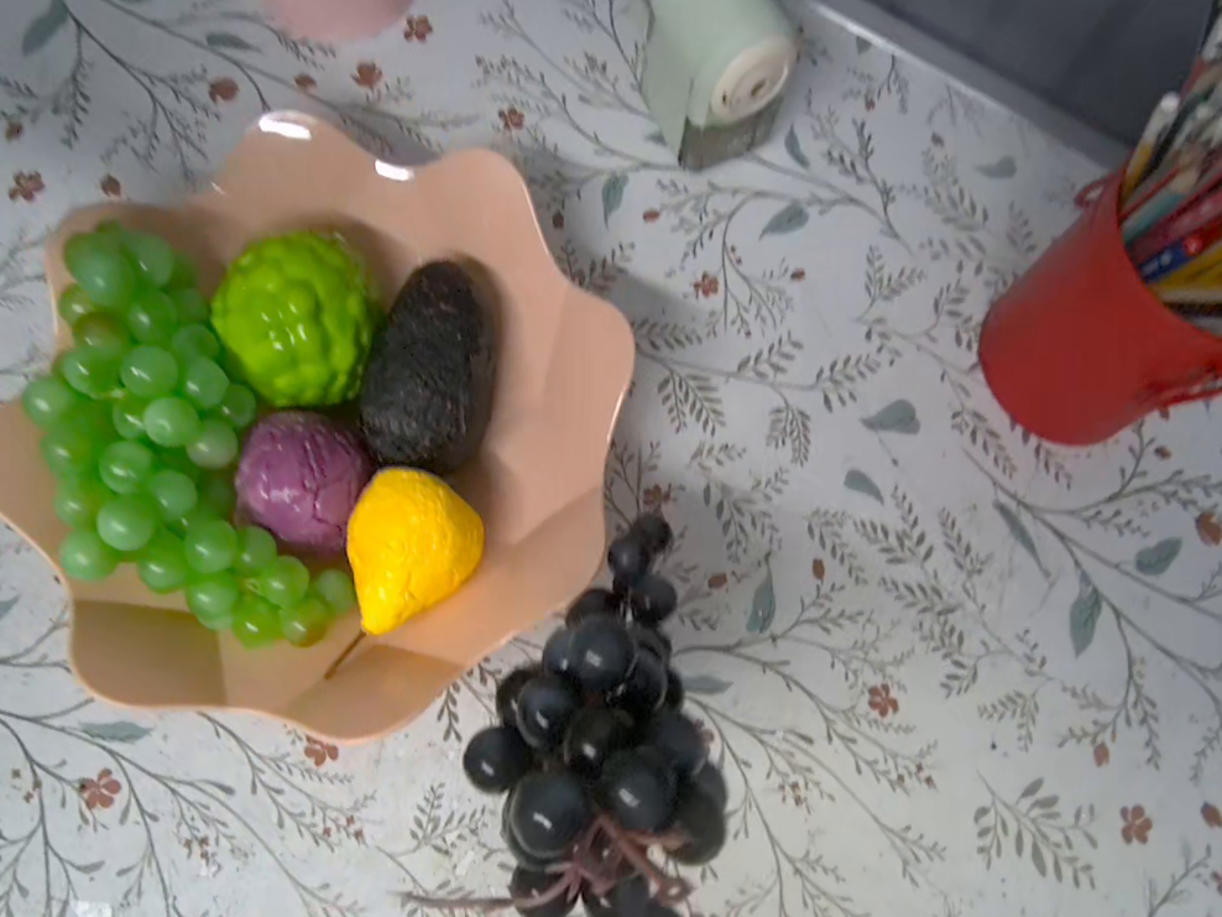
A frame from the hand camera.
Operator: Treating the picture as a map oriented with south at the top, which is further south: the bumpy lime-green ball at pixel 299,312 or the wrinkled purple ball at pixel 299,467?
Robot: The bumpy lime-green ball.
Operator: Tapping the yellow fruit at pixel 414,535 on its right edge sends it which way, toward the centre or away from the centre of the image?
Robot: Away from the centre.
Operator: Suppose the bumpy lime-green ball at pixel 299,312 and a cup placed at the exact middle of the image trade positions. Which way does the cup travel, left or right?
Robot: Left.
